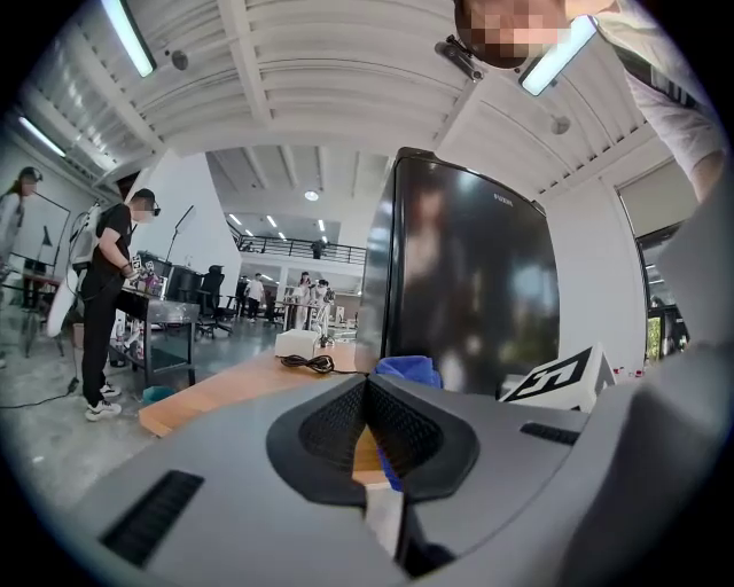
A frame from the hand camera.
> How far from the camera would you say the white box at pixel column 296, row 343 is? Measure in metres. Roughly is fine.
Somewhere near 0.60 metres.
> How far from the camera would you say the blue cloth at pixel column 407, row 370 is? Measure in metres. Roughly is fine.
Somewhere near 0.18 metres.
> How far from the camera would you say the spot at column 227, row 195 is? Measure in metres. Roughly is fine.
Somewhere near 5.69 metres.
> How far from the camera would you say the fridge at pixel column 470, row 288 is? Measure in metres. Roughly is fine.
Somewhere near 0.23 metres.
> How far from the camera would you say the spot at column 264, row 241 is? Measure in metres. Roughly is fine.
Somewhere near 6.30 metres.
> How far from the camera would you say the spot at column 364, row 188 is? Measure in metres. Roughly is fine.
Somewhere near 6.39 metres.
